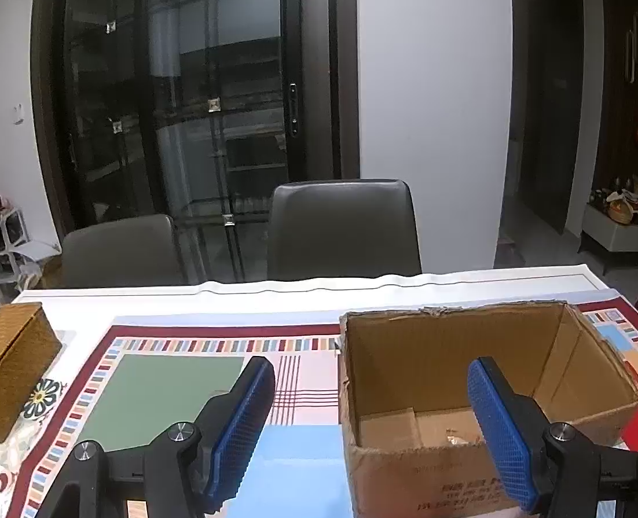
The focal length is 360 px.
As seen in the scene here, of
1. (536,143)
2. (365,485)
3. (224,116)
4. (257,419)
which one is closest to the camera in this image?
(257,419)

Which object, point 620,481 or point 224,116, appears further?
point 224,116

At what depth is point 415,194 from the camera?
133.0 centimetres

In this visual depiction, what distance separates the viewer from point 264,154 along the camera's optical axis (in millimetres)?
1423

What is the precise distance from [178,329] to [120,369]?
0.125 metres

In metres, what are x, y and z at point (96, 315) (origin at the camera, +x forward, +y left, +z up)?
(0.623, 0.460, -0.109)

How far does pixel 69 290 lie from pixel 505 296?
973 millimetres

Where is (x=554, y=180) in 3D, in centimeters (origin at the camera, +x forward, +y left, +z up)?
(248.1, -196.4, 69.4)

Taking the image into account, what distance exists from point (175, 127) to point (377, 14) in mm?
934

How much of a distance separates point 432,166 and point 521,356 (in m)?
1.079

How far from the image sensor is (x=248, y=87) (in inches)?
50.80

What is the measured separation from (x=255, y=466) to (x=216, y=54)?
1.420 metres

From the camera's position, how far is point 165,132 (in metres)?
1.394

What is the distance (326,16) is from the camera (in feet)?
3.701

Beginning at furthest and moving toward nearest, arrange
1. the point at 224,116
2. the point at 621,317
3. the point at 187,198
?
1. the point at 187,198
2. the point at 224,116
3. the point at 621,317

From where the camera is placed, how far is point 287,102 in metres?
1.290

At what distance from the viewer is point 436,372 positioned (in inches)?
13.25

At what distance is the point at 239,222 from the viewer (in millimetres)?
1567

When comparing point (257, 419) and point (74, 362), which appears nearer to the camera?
point (257, 419)

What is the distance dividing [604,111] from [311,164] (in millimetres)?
2015

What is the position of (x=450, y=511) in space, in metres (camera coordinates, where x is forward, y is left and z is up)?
(0.231, -0.104, -0.215)

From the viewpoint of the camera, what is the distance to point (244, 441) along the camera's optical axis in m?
0.086
